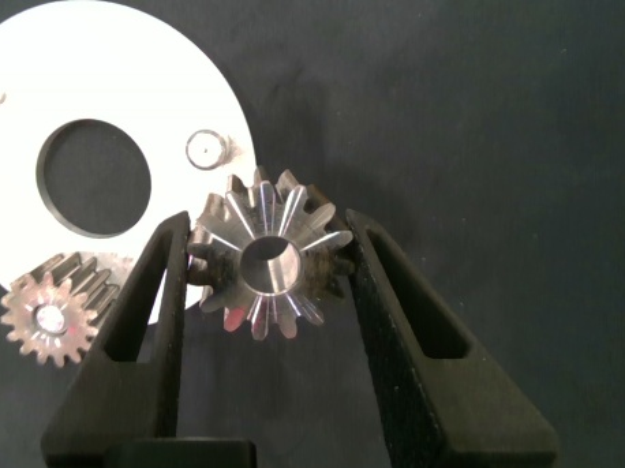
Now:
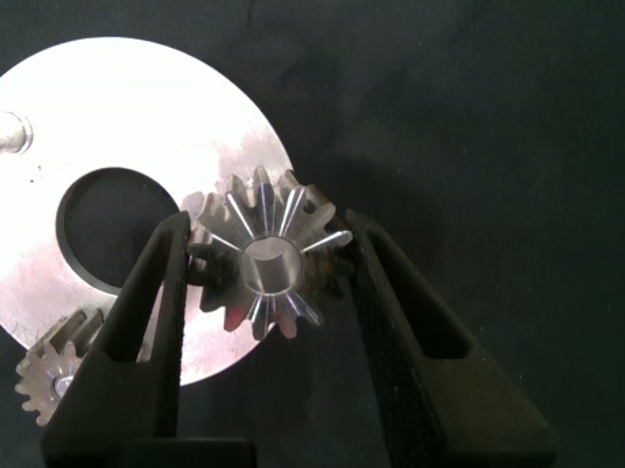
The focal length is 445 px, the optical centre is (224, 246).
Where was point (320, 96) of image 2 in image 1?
[266, 47]
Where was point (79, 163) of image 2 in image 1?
[55, 115]
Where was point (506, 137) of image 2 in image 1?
[432, 78]
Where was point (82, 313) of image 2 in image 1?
[61, 255]
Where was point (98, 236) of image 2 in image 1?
[75, 185]
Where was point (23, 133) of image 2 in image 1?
[4, 88]
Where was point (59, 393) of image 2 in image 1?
[40, 322]
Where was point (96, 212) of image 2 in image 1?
[72, 162]
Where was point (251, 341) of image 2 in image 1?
hidden
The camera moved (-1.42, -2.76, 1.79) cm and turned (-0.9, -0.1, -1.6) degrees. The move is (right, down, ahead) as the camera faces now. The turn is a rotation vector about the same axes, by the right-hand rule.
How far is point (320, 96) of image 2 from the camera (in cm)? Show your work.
Same point in image 1: (266, 47)
Lens distortion: small
With the camera's turn undone = (266, 47) rotated by (0.9, 0.1, 1.6) degrees = (273, 40)
Disparity in y = 40 − 96 = -56 px
Pixels from centre = 40 − 246 = -206 px
Depth = (focal length × move down − pixels from centre × move ahead) ÷ disparity = (445 × (-2.76) − (-206) × 1.79) ÷ (-56) = (-1228.2 − (-368.74)) ÷ (-56) = -859.46 ÷ (-56) = 15.3 cm
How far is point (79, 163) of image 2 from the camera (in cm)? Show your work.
Same point in image 1: (55, 115)
Lens distortion: small
With the camera's turn undone = (55, 115) rotated by (0.9, 0.1, 1.6) degrees = (59, 103)
Disparity in y = 103 − 163 = -60 px
Pixels from centre = 103 − 246 = -143 px
Depth = (focal length × move down − pixels from centre × move ahead) ÷ disparity = (445 × (-2.76) − (-143) × 1.79) ÷ (-60) = (-1228.2 − (-255.97)) ÷ (-60) = -972.23 ÷ (-60) = 16.2 cm
